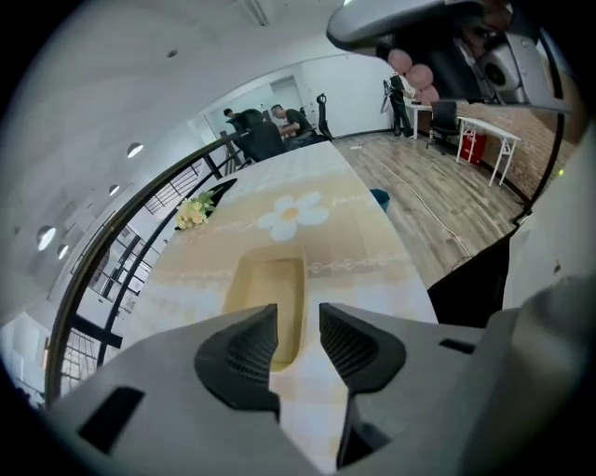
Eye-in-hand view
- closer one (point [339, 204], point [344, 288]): point [344, 288]
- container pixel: [271, 288]
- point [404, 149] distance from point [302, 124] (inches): 78.3
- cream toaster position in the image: no cream toaster in view
